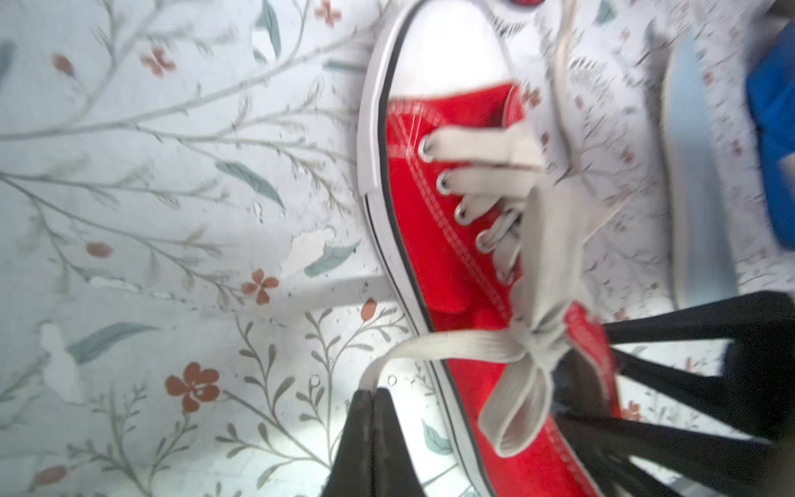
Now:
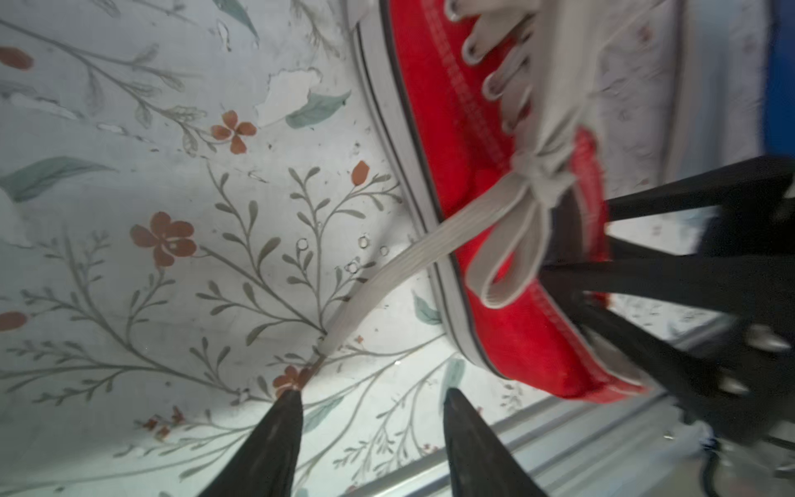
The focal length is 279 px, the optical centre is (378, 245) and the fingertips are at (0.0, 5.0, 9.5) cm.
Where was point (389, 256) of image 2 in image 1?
[397, 385]
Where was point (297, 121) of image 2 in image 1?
[313, 271]
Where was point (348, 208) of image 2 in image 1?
[357, 342]
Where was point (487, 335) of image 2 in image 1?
[499, 483]
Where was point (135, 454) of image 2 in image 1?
out of view
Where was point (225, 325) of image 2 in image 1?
[238, 468]
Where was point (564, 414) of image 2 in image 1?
out of view
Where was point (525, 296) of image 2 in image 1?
[539, 439]
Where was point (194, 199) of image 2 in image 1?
[222, 347]
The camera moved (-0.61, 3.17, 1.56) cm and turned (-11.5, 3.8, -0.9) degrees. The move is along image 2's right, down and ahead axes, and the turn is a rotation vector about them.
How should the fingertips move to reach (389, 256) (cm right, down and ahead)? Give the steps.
Match in image 1: (397, 385)
Lens distortion: small, but non-square pixels can throw off triangulation
Depth by eye ≈ 13.3 cm
Right of the camera = (x − centre x) × depth ÷ focal length = (389 − 378) × 13.3 ÷ 279 = 0.5 cm
Down from the camera = (y − centre y) × depth ÷ focal length = (256 − 245) × 13.3 ÷ 279 = 0.5 cm
From the fingertips = (right, down, depth) − fingertips = (0.5, 0.5, 13.3) − (0.0, 5.0, 9.5) = (0.5, -4.5, 3.8) cm
If I closed now, would that point be between the fingertips? no
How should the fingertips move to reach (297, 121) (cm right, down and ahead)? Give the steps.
Match in image 1: (313, 271)
Lens distortion: small, but non-square pixels can throw off triangulation
Depth by eye ≈ 11.3 cm
Right of the camera ≈ -3.3 cm
Down from the camera ≈ -4.7 cm
From the fingertips = (right, down, depth) − fingertips = (-3.3, -4.7, 11.3) − (0.0, 5.0, 9.5) = (-3.3, -9.7, 1.8) cm
If I closed now, would that point be between the fingertips? no
